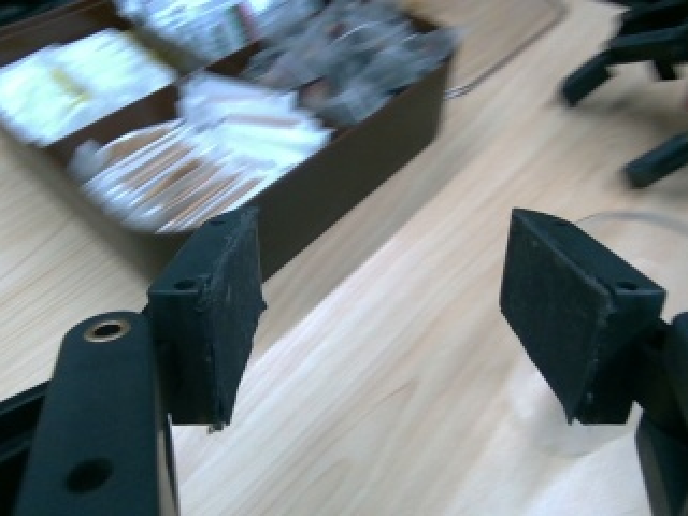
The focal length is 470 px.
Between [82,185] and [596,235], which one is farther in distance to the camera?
[596,235]

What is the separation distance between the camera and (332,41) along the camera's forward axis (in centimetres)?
30.9

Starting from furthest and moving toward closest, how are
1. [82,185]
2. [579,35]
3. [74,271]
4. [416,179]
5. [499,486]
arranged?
1. [579,35]
2. [416,179]
3. [74,271]
4. [82,185]
5. [499,486]

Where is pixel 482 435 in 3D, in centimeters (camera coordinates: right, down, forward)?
(6.3, 8.1, 21.1)

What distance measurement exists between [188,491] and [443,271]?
0.554 feet

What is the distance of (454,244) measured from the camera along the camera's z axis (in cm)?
28.1

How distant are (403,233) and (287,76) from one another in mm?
120

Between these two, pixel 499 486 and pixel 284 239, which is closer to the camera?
pixel 499 486

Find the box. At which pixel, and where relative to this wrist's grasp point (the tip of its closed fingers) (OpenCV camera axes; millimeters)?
[347,183], offset (-10, -46, 164)

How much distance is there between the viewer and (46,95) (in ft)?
1.020

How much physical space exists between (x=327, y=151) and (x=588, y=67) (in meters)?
0.238

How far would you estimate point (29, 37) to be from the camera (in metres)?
0.329

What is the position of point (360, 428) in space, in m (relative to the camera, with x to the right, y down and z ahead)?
(0.007, 0.079, 0.214)

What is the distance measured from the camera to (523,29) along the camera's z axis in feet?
1.473

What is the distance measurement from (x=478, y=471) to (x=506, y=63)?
34.9cm

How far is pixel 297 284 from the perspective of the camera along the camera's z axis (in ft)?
0.863

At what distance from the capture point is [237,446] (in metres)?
0.210

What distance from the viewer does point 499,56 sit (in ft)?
1.362
